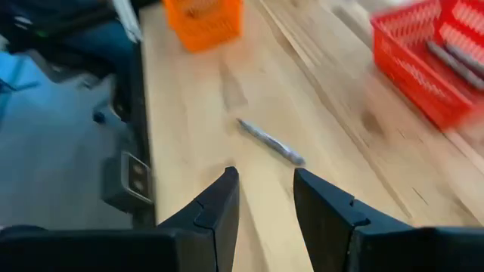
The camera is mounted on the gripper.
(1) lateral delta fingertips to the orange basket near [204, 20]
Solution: Looks like 2.9 inches to the left.
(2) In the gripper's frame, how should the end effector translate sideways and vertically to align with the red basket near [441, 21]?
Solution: The in-plane displacement from the gripper axis to the red basket near [441, 21] amounts to 9.0 inches to the right and 3.3 inches up.
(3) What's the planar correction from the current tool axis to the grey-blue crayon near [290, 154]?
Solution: Move 1.4 inches to the right and 2.1 inches down.
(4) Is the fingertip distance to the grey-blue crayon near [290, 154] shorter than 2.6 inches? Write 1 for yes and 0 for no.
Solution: 0
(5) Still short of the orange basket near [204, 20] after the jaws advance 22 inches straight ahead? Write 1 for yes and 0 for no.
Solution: 0
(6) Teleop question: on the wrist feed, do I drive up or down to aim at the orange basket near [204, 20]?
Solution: Up in the wrist-cam view.
